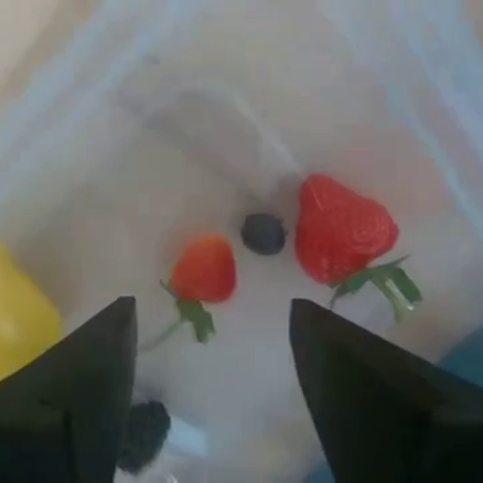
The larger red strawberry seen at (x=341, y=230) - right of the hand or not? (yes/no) Yes
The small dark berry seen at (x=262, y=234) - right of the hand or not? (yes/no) Yes
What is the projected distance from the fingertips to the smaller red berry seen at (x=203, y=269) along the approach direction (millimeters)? 43 mm
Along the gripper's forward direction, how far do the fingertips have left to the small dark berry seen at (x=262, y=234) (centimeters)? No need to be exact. 5 cm
